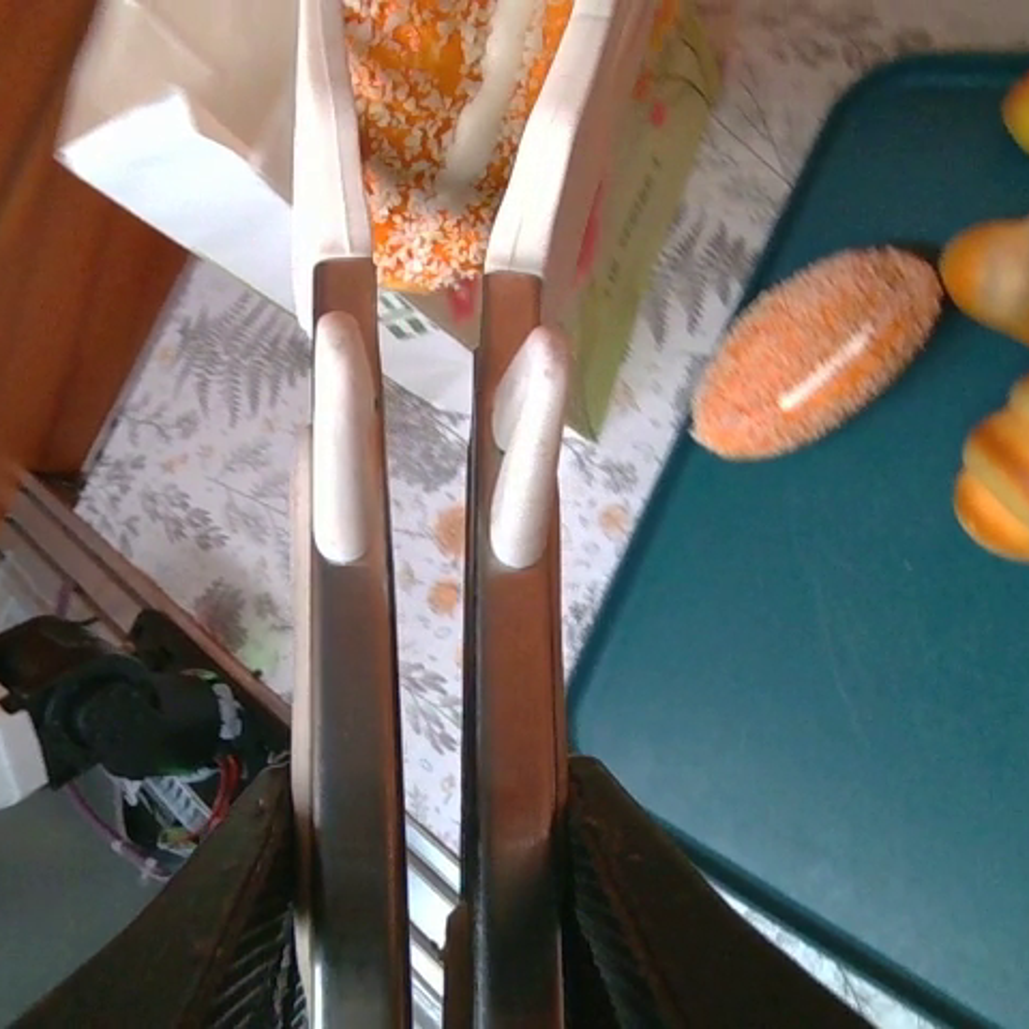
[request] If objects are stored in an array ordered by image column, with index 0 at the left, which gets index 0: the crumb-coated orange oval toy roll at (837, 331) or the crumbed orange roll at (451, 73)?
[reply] The crumbed orange roll
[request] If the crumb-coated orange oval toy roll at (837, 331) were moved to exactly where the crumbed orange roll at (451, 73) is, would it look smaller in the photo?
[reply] No
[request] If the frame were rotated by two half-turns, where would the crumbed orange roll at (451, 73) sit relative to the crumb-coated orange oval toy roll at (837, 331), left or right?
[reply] Left
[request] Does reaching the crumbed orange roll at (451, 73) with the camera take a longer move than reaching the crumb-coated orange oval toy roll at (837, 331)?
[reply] No
